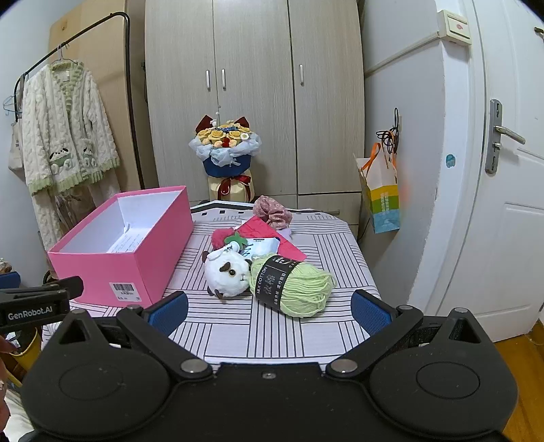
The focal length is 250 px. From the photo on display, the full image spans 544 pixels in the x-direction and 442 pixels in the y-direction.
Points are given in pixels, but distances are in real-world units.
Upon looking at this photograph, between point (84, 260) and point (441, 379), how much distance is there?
0.430 m

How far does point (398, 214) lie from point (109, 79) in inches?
62.96

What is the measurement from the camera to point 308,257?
50.3 centimetres

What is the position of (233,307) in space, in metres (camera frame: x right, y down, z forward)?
(-0.054, 0.110, 0.380)

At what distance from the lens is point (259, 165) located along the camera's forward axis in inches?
47.50

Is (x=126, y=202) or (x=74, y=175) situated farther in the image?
(x=74, y=175)

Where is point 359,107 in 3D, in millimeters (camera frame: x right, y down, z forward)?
(448, -633, 1076)

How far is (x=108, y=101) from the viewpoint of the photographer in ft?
3.532

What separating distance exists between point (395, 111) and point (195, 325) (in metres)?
0.969

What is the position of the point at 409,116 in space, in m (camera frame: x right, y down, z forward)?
(0.484, -0.411, 0.704)

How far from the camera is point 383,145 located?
0.839m

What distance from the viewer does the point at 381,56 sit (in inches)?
32.26

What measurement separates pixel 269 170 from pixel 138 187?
78.0 cm

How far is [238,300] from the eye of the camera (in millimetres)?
395

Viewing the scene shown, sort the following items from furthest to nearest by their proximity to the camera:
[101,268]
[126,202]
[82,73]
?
[82,73], [126,202], [101,268]

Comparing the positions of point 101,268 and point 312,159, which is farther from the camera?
point 312,159

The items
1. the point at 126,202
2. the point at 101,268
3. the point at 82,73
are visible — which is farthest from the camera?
the point at 82,73

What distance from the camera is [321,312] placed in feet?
1.194

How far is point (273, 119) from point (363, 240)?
818mm

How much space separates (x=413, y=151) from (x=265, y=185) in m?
0.738

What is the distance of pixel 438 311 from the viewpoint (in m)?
0.778

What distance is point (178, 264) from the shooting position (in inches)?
19.29

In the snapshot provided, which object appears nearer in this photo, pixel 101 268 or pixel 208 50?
pixel 101 268
